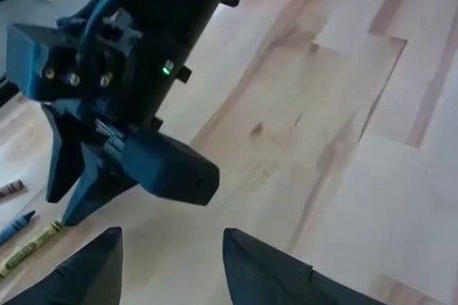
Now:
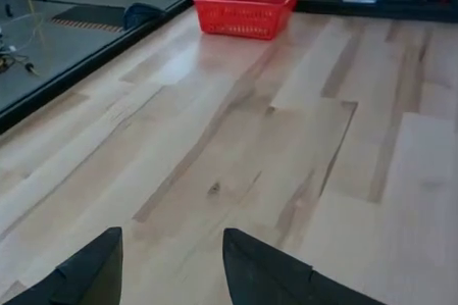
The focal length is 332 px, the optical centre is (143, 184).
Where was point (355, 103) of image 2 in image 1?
[404, 40]
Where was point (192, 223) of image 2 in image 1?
[236, 163]
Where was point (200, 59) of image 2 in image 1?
out of view
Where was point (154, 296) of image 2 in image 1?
[204, 228]
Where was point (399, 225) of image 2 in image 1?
[435, 168]
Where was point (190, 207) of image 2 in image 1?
[233, 148]
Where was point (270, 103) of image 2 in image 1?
[314, 40]
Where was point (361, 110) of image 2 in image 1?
[411, 48]
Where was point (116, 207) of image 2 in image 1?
hidden
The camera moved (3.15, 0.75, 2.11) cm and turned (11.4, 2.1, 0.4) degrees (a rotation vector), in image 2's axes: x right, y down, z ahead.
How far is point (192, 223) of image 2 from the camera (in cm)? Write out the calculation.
Match in image 1: (236, 163)
Lens distortion: small
With the camera's turn undone = (236, 163) rotated by (-11.4, -2.1, -0.4) degrees = (224, 229)
Shift in x = 224 − 192 = 32 px
Pixels from centre = 224 − 143 = 81 px
Depth = (focal length × move right − pixels from centre × move ahead) ÷ shift = (332 × 3.15 − 81 × 2.11) ÷ 32 = (1045.8 − 170.91) ÷ 32 = 874.89 ÷ 32 = 27.3 cm
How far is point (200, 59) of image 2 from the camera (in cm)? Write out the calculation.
Match in image 1: out of view, so can't triangulate
Depth ≈ 49.8 cm
